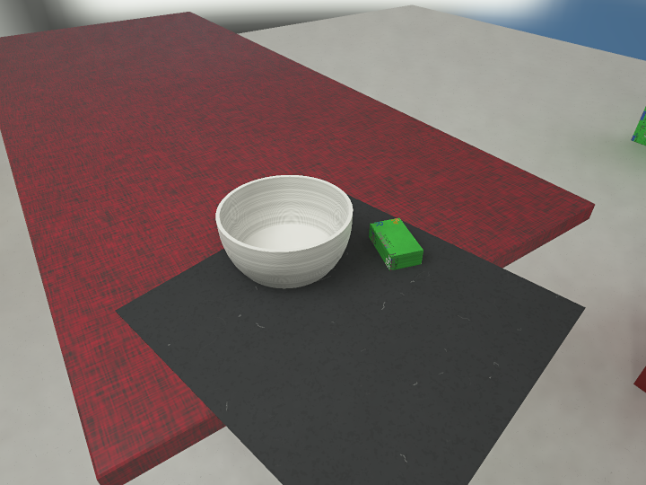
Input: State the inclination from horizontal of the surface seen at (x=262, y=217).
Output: About 67°.
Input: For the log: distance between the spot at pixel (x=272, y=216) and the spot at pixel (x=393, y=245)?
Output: About 16.9 centimeters.
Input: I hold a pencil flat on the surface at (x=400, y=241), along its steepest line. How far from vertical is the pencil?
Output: About 90°.
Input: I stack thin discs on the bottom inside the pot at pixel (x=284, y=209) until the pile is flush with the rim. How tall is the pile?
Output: About 6.4 centimeters.
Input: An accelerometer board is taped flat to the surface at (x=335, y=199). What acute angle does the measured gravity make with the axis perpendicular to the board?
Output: About 86°.
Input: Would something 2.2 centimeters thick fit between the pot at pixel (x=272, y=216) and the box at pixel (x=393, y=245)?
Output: Yes.
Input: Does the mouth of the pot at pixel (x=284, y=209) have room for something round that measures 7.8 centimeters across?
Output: Yes.
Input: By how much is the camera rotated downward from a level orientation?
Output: About 38°.
